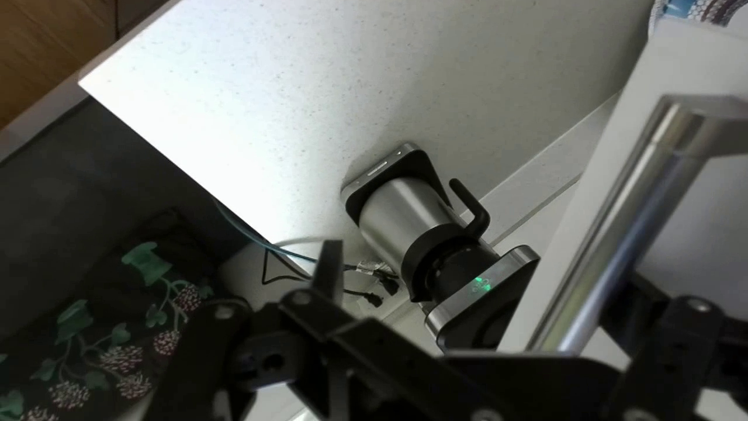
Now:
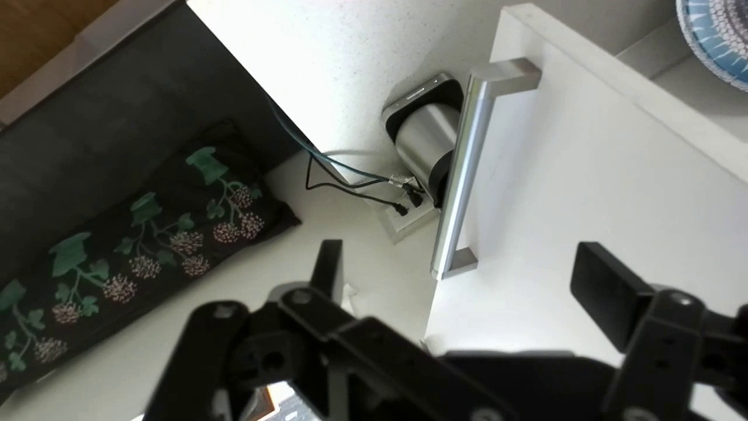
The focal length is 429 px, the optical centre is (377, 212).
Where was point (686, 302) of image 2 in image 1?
on the gripper
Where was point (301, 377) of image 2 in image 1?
on the gripper
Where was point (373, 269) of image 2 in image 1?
hidden
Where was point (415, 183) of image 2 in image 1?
[388, 269]
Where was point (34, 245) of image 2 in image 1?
out of view
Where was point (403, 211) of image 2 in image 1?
[377, 302]
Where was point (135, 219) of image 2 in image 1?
[59, 335]
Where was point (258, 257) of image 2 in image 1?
hidden
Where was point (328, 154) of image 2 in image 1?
[281, 245]
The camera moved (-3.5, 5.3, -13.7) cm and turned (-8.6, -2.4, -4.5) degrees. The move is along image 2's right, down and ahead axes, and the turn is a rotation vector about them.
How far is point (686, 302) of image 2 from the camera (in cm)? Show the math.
In image 1: it moves with the camera, so can't triangulate
Depth by eye: about 11.5 cm
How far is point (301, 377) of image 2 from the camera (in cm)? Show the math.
In image 1: it moves with the camera, so can't triangulate
Depth by eye: about 11.6 cm
